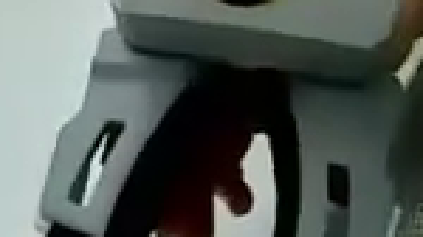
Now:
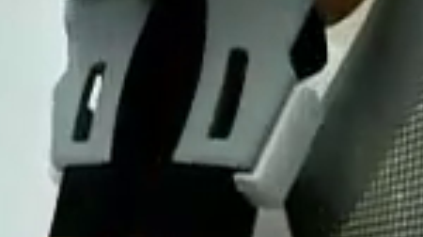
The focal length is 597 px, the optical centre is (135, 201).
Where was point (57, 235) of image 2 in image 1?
moved
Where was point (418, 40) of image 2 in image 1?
out of view
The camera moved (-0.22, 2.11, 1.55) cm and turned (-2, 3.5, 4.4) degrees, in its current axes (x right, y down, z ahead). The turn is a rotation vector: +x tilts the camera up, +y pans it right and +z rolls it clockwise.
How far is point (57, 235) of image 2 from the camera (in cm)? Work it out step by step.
In image 1: it moved, so can't triangulate
Depth by eye ~ 16.6 cm
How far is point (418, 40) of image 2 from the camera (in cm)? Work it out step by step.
In image 1: out of view, so can't triangulate
Depth by eye ~ 22.2 cm
